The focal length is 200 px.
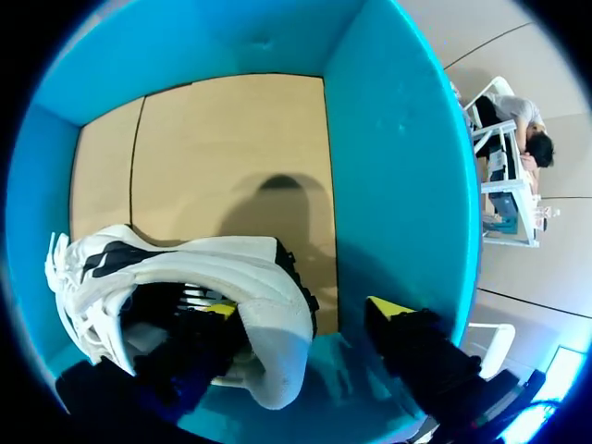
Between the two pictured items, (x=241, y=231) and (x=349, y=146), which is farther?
(x=241, y=231)

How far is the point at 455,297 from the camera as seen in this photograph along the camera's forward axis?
60 mm

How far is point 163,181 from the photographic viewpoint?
0.143m

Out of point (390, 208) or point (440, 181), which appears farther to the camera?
point (390, 208)

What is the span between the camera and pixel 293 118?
0.169 m

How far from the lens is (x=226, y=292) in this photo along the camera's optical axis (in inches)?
3.03

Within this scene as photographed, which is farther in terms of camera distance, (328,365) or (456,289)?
(328,365)

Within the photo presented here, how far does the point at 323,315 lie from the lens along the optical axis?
0.604 feet

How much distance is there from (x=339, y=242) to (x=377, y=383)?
5.06 inches

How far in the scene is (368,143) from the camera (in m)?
0.117

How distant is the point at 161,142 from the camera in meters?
0.139

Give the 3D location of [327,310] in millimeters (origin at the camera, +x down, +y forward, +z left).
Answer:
(84, 185, -20)

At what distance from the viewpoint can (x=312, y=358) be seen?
153 millimetres

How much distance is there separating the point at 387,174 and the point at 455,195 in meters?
0.049

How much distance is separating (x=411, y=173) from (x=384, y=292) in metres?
0.075

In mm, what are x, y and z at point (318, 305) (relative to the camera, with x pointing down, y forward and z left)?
(75, 177, -10)

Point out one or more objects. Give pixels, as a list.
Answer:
- white shoe [186,269]

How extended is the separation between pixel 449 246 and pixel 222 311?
0.108m
